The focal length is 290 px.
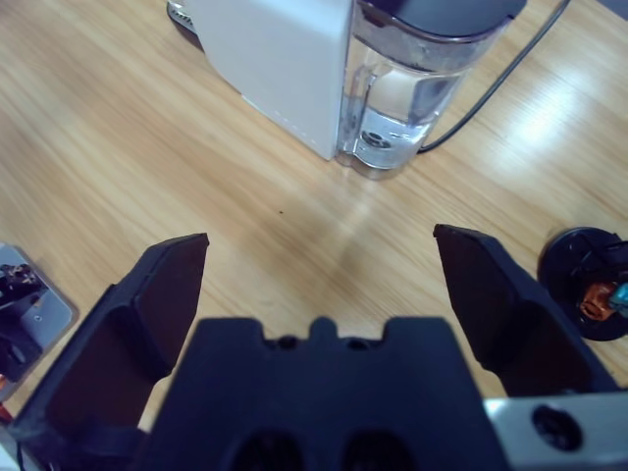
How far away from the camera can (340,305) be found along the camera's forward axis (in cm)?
27.7

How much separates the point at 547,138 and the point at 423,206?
0.165 m

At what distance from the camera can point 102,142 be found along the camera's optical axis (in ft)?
1.014

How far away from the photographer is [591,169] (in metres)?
0.312

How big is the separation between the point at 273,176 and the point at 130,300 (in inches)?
9.85

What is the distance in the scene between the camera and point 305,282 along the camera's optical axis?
0.925 ft

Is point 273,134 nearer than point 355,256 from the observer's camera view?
No

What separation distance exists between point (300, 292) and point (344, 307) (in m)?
0.044

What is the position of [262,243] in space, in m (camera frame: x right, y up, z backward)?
(-0.059, 0.005, -0.289)

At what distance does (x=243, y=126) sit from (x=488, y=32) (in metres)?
0.243

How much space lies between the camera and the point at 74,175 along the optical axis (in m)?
0.301

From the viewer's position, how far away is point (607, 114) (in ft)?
1.073

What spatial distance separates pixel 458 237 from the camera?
0.103 metres

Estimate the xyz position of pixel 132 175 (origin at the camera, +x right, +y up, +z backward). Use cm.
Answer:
(-19.7, 7.7, -30.2)

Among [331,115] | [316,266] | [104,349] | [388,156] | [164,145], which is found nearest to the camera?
[104,349]

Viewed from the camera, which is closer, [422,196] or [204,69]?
[422,196]

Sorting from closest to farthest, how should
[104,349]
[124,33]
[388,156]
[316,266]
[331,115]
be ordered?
1. [104,349]
2. [331,115]
3. [388,156]
4. [316,266]
5. [124,33]

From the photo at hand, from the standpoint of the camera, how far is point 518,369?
77 mm

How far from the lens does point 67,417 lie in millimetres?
53

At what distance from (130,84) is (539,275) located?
481 millimetres

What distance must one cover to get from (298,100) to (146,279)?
0.219 metres

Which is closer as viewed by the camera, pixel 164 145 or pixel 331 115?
pixel 331 115

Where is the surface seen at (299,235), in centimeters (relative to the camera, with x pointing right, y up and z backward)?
(-2.2, 1.3, -29.1)
